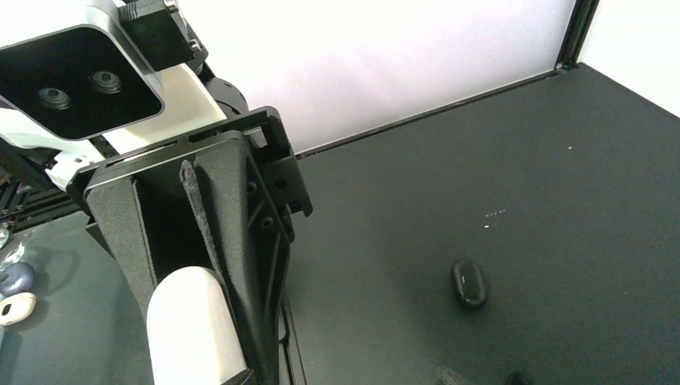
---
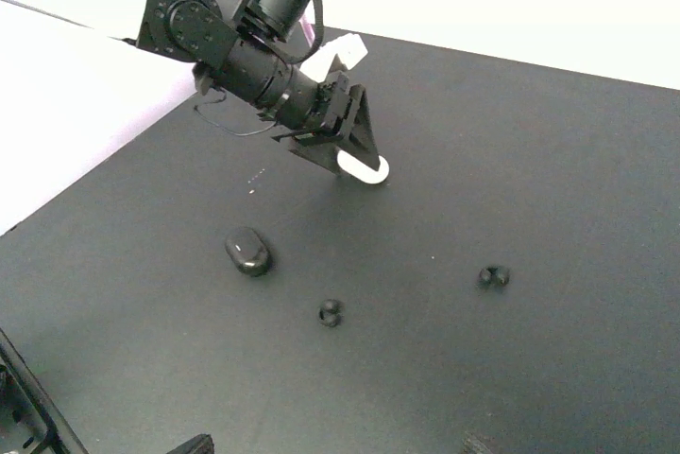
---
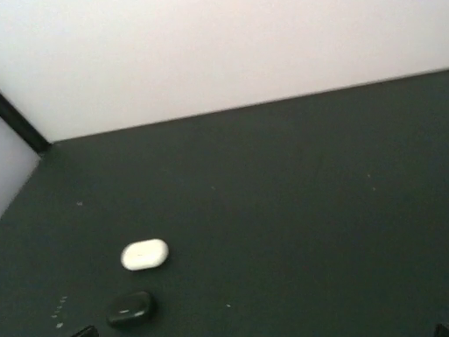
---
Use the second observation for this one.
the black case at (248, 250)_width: 3.9 cm
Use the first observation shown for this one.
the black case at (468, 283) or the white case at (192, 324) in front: the white case
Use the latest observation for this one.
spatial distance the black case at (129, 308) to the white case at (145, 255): 7.0 cm
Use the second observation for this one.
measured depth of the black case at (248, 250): 44.3 cm
